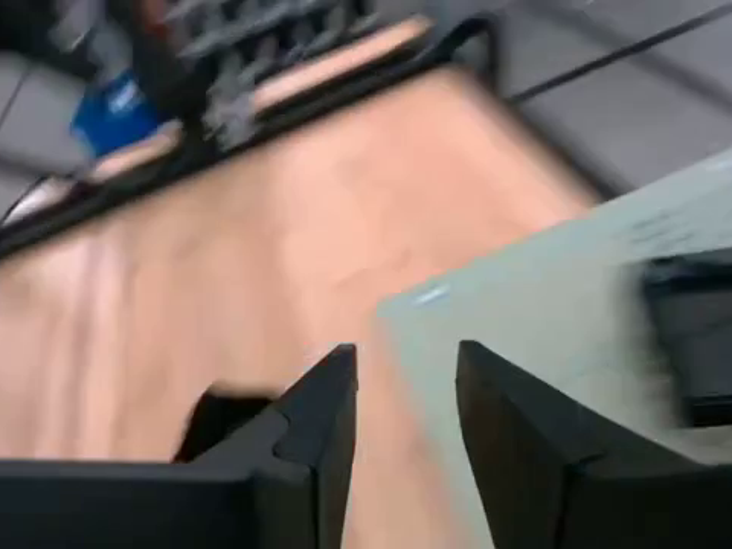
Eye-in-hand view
<question>Compared to point column 136, row 420, how much farther from the lens is point column 662, row 87? (Unit: m)</question>
<answer>1.470 metres</answer>
<question>Say the depth of point column 577, row 171. (Unit: m)</question>
<answer>0.517 metres</answer>
<question>Distance of point column 223, row 398 relative to point column 662, row 87? (Unit: m)</question>
<answer>2.130 metres</answer>
<question>Let me know the depth of point column 450, row 243. (Unit: m)</question>
<answer>0.503 metres</answer>
<question>how far away is point column 545, row 72 from the camera in this shot
(Unit: m)</question>
<answer>2.232 metres</answer>
<question>What distance is point column 223, row 398 from the camera at? (Unit: m)</question>
<answer>0.447 metres</answer>
